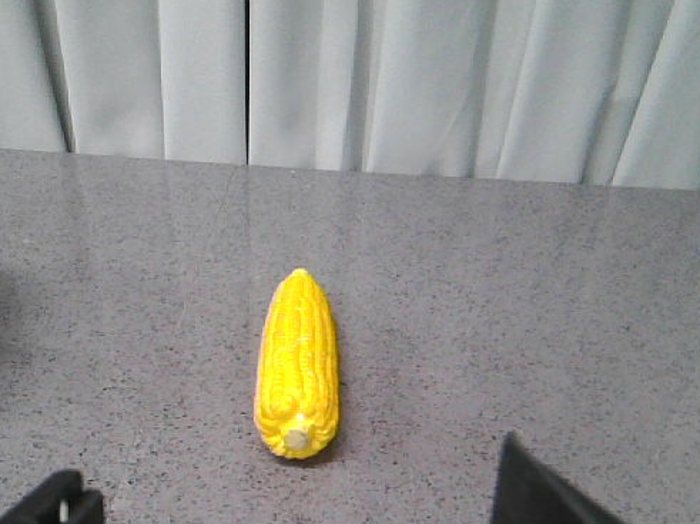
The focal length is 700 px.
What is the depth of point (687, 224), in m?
0.674
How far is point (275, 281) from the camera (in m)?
0.571
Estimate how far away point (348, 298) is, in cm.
55.3
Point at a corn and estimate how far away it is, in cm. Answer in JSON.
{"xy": [295, 399], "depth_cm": 38.4}
